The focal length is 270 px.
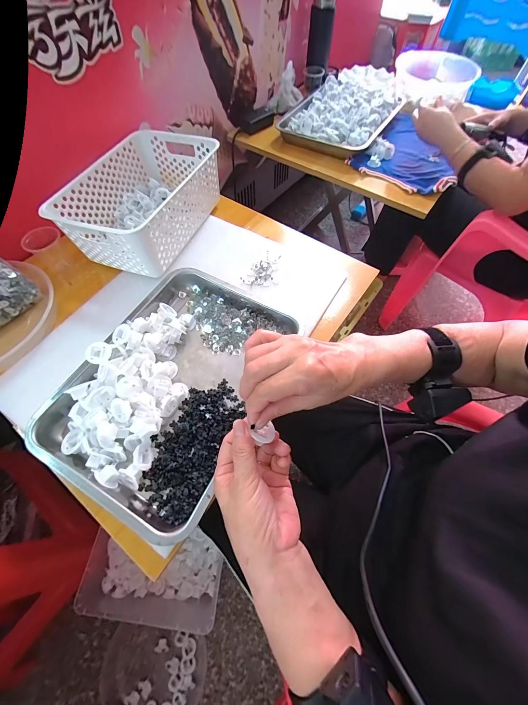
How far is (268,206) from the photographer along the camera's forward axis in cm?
124.2

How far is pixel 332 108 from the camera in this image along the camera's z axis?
0.70 meters

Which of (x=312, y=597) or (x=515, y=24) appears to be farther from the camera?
(x=515, y=24)

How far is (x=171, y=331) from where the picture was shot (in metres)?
0.44

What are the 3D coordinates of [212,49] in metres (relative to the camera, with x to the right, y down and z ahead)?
(-0.118, -0.697, 0.625)

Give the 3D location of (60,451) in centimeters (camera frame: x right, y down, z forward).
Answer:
(-27.2, 13.2, 36.4)

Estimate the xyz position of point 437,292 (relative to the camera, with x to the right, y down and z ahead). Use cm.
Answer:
(68.6, -23.8, 107.7)

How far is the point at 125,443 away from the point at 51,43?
0.65 m

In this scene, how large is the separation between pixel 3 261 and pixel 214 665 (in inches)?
39.31

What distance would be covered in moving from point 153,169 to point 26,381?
21.04 inches

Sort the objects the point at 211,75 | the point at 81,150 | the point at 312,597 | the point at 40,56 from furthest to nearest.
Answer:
1. the point at 211,75
2. the point at 81,150
3. the point at 40,56
4. the point at 312,597

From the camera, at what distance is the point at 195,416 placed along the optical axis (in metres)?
0.39

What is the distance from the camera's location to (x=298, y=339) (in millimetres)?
268

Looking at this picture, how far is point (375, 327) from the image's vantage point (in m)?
1.05

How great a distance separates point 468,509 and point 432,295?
1.06m

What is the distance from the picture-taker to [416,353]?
0.973 ft

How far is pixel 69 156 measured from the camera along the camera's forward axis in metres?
0.58

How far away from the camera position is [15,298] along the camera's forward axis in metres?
0.48

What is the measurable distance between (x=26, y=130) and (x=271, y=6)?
0.63m

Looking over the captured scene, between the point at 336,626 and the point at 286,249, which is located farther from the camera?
the point at 286,249

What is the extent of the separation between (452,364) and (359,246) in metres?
0.98

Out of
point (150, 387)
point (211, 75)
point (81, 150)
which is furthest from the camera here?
point (211, 75)
